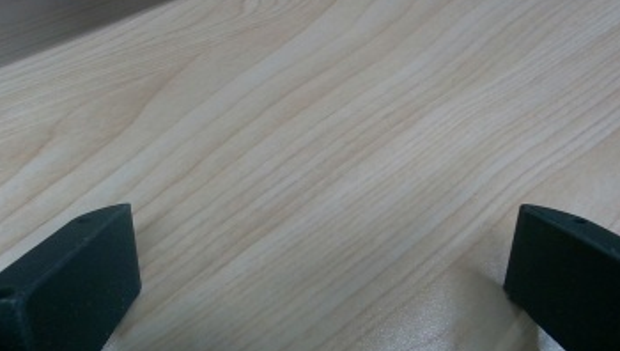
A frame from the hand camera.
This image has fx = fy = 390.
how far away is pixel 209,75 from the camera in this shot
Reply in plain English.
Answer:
Seen from the camera, pixel 209,75 lies at a depth of 197 millimetres.
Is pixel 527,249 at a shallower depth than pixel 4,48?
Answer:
yes
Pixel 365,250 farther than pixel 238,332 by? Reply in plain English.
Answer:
Along the optical axis, pixel 365,250 lies beyond pixel 238,332 by 21 millimetres.
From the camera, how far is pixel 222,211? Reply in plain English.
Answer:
Looking through the camera, pixel 222,211 is about 147 millimetres away.
